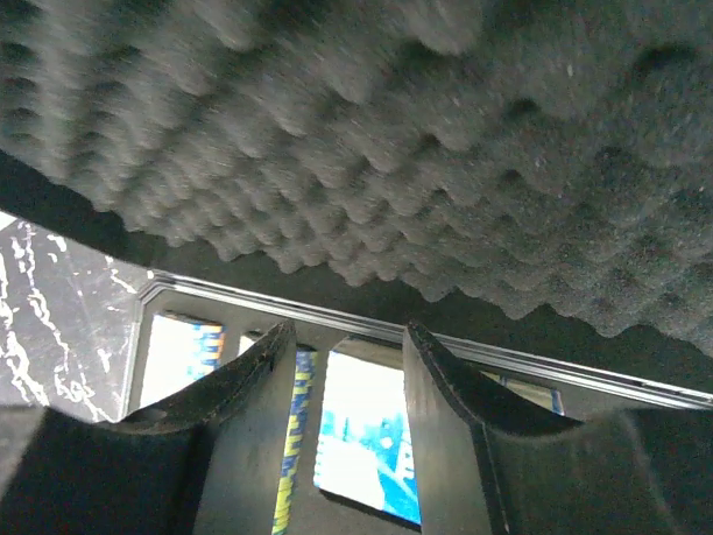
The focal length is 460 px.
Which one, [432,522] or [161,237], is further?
[161,237]

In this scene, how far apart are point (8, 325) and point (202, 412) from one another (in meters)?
0.362

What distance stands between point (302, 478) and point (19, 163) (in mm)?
175

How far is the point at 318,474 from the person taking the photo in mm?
200

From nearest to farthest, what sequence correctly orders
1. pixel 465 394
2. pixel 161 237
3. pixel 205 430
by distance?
pixel 205 430, pixel 465 394, pixel 161 237

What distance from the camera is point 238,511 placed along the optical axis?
77 mm

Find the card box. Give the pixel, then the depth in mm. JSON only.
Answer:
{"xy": [369, 449], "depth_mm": 192}

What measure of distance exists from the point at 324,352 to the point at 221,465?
144mm

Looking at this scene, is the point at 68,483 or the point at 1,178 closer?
the point at 68,483

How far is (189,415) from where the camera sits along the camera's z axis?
0.074 meters

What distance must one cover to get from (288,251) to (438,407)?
0.392ft

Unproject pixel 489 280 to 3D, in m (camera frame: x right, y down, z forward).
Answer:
(0.047, 0.005, 0.160)

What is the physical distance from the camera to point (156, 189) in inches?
6.63

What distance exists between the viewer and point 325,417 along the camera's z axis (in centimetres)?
19.6

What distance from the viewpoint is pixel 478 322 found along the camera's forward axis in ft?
0.602

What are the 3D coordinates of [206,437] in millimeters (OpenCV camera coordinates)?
(-20, 23, 61)

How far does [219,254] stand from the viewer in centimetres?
21.4

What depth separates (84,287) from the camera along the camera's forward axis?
324 mm
